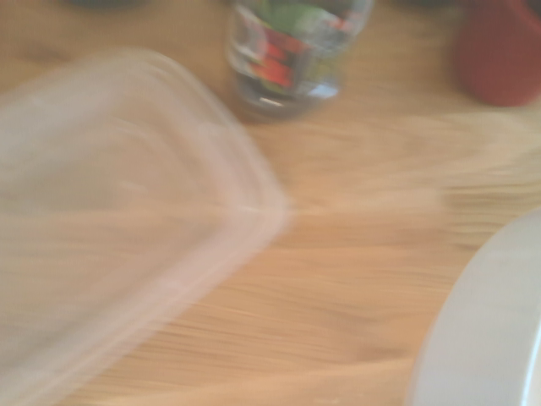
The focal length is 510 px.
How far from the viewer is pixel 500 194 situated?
12.53 inches

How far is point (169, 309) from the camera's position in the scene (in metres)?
0.258

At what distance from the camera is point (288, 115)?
29.8cm

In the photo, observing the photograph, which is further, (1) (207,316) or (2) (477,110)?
(2) (477,110)

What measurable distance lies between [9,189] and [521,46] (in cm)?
28.6

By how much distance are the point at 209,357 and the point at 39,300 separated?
8.6 cm

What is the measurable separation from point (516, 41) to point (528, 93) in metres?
0.042

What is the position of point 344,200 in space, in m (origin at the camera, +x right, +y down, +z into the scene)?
(0.041, 0.000, 0.297)

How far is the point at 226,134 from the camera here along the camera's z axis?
0.293 metres

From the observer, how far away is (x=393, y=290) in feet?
0.936

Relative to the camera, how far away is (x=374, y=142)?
0.313m

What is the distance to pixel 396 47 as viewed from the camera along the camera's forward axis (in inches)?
13.34

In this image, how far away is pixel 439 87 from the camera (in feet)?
1.099

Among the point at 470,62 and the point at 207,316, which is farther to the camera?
the point at 470,62

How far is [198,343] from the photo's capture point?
0.838 ft

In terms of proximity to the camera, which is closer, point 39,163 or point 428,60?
point 39,163

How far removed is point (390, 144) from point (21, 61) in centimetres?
22.0

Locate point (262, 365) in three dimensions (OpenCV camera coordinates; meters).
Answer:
(-0.005, 0.083, 0.258)

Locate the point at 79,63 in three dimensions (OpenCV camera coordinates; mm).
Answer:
(-109, -76, 291)

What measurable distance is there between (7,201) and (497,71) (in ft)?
0.933

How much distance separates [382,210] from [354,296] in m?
0.054
